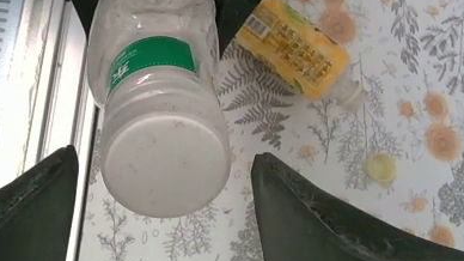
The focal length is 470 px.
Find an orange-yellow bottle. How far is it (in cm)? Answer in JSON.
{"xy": [278, 34], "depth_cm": 45.9}
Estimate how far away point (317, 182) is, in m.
0.486
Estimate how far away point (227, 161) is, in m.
0.139
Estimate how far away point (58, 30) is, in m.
0.489
